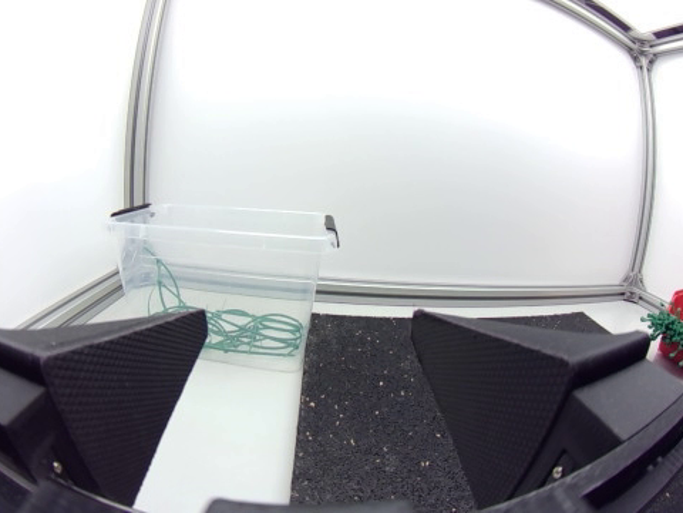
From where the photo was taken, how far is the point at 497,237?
654 millimetres

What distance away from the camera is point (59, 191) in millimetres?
338

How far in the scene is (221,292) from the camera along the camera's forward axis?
1.133 ft

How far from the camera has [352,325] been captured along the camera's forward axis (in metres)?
0.501

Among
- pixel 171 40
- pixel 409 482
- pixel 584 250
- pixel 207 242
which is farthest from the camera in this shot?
pixel 584 250

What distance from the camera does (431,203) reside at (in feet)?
2.058

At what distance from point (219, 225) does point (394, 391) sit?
35.2cm

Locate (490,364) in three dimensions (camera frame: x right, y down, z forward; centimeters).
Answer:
(3.1, 2.2, 5.9)

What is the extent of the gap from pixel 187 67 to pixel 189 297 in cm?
49.0

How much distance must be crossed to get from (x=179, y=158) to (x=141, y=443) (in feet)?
2.097

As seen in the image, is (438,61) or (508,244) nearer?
(438,61)

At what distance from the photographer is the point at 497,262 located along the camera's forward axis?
0.669 m

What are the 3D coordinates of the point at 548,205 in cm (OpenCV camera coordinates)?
(49.3, -10.8, 64.4)

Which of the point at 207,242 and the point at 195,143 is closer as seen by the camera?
the point at 207,242

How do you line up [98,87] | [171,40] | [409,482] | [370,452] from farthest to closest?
[171,40] → [98,87] → [370,452] → [409,482]

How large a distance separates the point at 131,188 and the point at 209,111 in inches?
8.77

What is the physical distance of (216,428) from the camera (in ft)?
0.876

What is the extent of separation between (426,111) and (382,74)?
11.3cm

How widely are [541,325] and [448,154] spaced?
38.2 cm

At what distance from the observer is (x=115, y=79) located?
0.420 metres

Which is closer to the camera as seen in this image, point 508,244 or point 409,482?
point 409,482

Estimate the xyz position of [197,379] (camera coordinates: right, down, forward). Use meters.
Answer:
(-0.165, 0.148, 0.333)

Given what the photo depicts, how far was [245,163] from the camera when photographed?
23.08 inches
